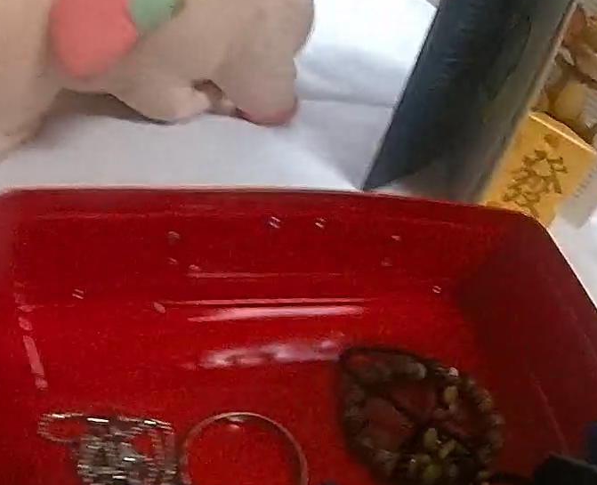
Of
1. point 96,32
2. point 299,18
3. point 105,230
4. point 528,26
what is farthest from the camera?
point 299,18

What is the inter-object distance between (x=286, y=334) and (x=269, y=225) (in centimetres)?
5.4

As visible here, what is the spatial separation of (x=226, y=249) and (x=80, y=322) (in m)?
0.070

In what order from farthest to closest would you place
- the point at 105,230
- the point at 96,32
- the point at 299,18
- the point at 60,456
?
the point at 299,18
the point at 96,32
the point at 105,230
the point at 60,456

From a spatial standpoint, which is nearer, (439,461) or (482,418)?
(439,461)

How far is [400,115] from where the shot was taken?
0.314 m

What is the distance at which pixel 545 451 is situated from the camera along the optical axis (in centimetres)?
23.0

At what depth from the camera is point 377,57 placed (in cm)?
55.3

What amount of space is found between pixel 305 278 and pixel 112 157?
144mm

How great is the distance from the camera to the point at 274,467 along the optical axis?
196 mm

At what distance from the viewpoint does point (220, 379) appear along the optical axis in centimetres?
22.0

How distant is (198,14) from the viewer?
0.925 ft

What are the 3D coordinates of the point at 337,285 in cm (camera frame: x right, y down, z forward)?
(1.9, 2.0, 26.0)

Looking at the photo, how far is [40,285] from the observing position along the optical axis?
208mm

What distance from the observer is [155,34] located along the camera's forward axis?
273 millimetres

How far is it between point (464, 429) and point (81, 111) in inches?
11.73

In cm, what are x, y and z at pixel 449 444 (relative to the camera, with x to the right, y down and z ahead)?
(6.5, 8.1, 21.2)

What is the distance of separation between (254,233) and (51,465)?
0.122 m

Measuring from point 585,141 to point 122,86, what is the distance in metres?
0.302

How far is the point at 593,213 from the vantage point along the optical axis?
457 millimetres

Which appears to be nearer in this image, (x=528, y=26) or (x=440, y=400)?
(x=440, y=400)

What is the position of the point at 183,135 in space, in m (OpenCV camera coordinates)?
(-0.072, -0.071, 0.345)

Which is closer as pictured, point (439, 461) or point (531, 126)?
point (439, 461)
